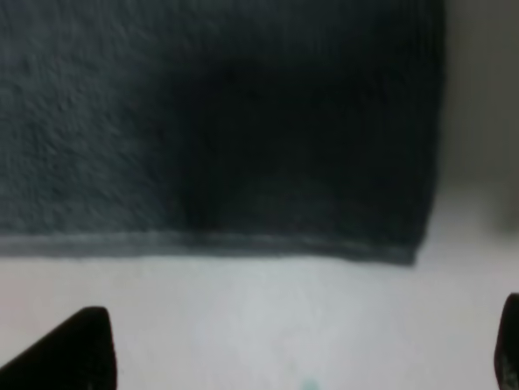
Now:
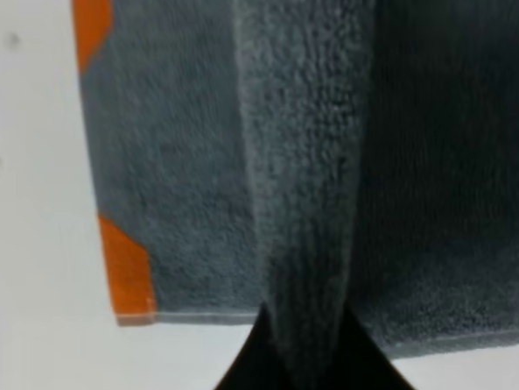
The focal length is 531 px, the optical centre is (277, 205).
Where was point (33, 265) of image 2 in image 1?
out of view
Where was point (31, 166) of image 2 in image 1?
out of view
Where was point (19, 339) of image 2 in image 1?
out of view
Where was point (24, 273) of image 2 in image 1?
out of view
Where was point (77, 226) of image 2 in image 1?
out of view
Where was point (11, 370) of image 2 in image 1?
out of view
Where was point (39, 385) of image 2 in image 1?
out of view
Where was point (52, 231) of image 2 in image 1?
out of view
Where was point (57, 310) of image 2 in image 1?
out of view
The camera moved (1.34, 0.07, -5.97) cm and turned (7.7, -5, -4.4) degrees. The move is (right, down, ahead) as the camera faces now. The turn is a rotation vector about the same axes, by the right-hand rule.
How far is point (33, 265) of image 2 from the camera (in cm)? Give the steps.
In image 1: out of view, so can't triangulate
Depth by eye ≈ 24.3 cm
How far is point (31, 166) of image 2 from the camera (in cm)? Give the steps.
In image 1: out of view, so can't triangulate
Depth by eye ≈ 24.0 cm
